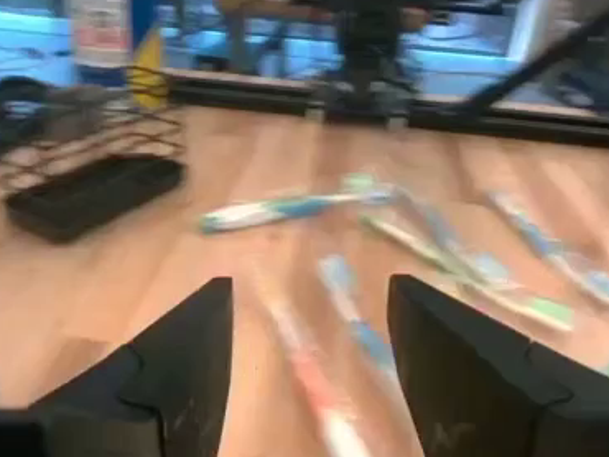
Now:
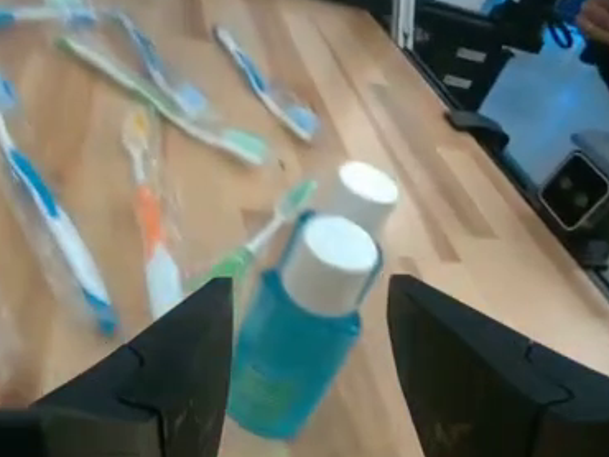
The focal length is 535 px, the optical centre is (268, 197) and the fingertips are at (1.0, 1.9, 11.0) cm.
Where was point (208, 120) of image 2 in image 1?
[510, 289]
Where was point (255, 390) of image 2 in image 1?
out of view
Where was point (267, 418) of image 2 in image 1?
out of view
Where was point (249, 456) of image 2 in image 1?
out of view
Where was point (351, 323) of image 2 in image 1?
out of view
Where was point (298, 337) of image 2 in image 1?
out of view
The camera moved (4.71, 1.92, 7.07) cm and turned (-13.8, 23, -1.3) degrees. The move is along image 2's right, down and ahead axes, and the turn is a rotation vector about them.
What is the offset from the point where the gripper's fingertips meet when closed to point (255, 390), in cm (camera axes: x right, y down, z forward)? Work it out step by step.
In image 1: out of view, so can't triangulate
Depth ≈ 18.1 cm
Right of the camera = (x − centre x) × depth ÷ focal length = (255 − 268) × 18.1 ÷ 535 = -0.4 cm
Down from the camera = (y − centre y) × depth ÷ focal length = (390 − 197) × 18.1 ÷ 535 = 6.5 cm
Offset = (right, down, depth) − fingertips = (-0.4, 6.5, 18.1) − (1.0, 1.9, 11.0) = (-1.4, 4.6, 7.1) cm
If I closed now, would that point be between the fingertips? no
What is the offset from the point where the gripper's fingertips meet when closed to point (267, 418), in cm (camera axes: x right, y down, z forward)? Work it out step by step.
In image 1: out of view, so can't triangulate
Depth ≈ 18.7 cm
Right of the camera = (x − centre x) × depth ÷ focal length = (267 − 268) × 18.7 ÷ 535 = 0.0 cm
Down from the camera = (y − centre y) × depth ÷ focal length = (418 − 197) × 18.7 ÷ 535 = 7.7 cm
Offset = (right, down, depth) − fingertips = (0.0, 7.7, 18.7) − (1.0, 1.9, 11.0) = (-1.0, 5.8, 7.7) cm
If I closed now, would that point be between the fingertips? no
